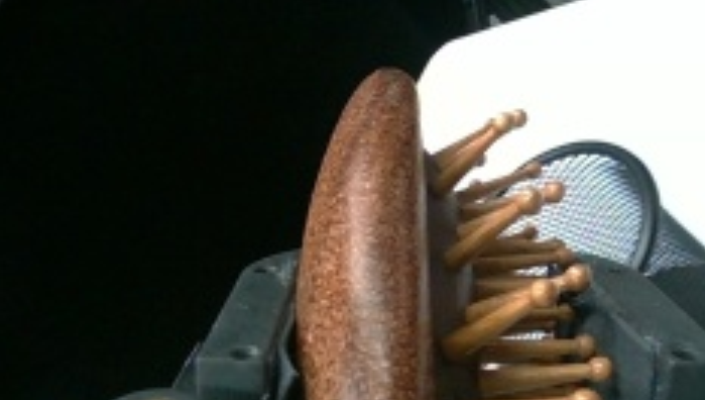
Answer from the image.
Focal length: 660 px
the surface at [682, 122] z distance from camera: 14 inches
the surface at [128, 331] camera distance: 49 inches
sensor-to-surface at [685, 295] distance: 8 inches
the surface at [682, 122] ↔ the surface at [567, 219] distance: 5 inches
more distant of the surface at [567, 219] / the surface at [588, 398]: The surface at [567, 219]
range to the surface at [125, 168]: 48 inches
estimated depth of the surface at [170, 240]: 51 inches
